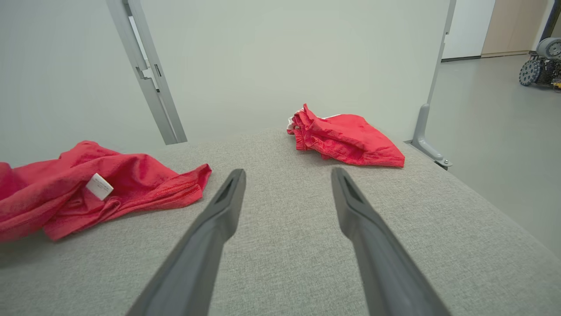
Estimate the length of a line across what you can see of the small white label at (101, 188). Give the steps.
Physical span ≈ 2.5 cm
Opposite edges: (90, 179), (108, 194)
Span in pixels = √((108 - 90)² + (194 - 179)²) = 23 px
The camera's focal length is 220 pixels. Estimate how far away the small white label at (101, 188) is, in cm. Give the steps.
Depth = focal length × physical span / span in pixels = 220 × 2.5 / 23 = 23.9 cm
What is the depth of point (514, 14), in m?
2.473
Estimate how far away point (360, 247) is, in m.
0.073
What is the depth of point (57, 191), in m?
0.224
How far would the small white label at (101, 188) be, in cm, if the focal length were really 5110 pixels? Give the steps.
Depth = focal length × physical span / span in pixels = 5110 × 2.5 / 23 = 555.4 cm
